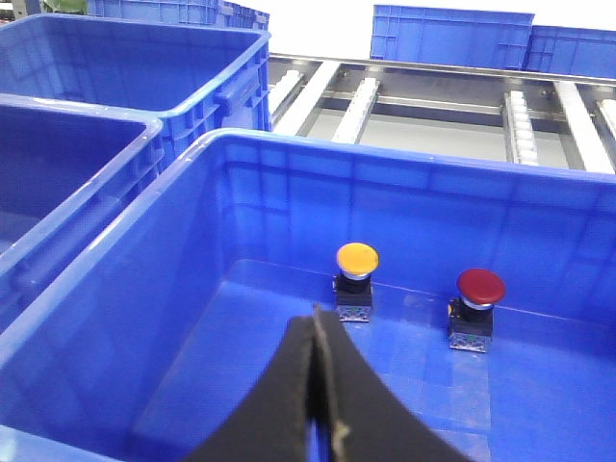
> How far is the point at column 31, row 177 located from the point at column 256, row 300? (in cm) Reply in plain English.
Looks like 29.0 cm.
> Give the depth of the point at column 23, row 28 relative to the camera. (in cm) Reply in plain English.
72.2 cm.
> Estimate the distance between the camera and the point at column 478, row 272. (in cm) Reply in plain English.
Its depth is about 39.8 cm.
> Need depth of the point at column 143, row 429 from the camera. (in cm) Reply in plain English.
Looks like 36.6 cm.
